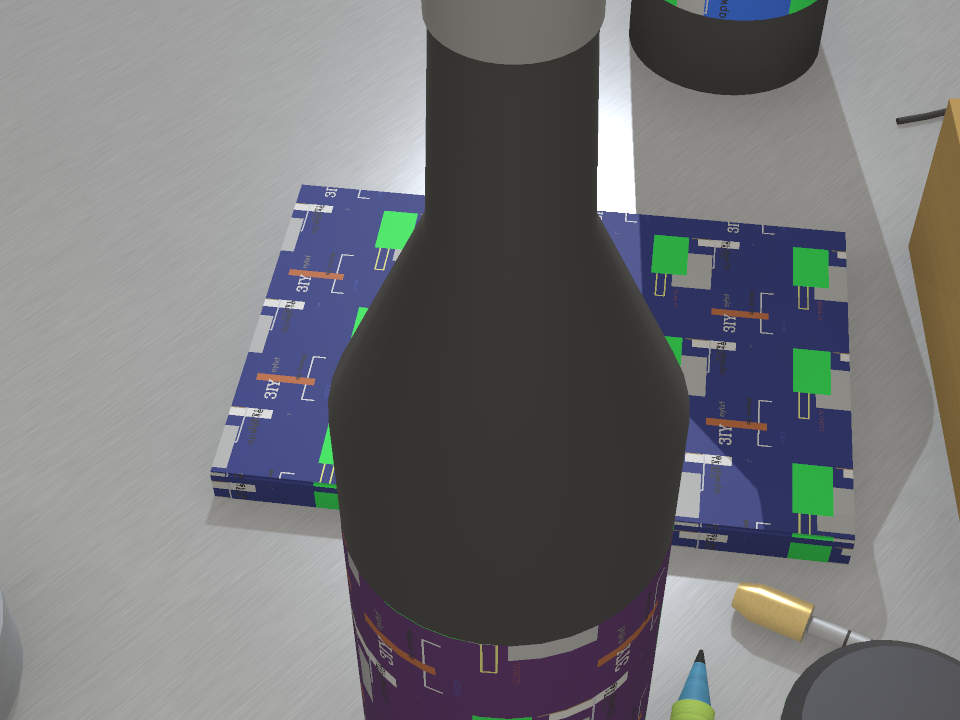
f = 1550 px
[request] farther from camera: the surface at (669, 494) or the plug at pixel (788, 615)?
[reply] the plug at pixel (788, 615)
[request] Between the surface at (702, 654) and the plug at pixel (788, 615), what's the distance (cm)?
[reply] 3.1 centimeters
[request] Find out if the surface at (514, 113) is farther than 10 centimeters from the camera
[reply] yes
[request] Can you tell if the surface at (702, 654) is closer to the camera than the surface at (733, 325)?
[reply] yes
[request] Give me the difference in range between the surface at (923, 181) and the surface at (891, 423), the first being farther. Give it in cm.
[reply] 8.8 centimeters
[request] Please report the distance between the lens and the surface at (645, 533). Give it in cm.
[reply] 31.7 centimeters
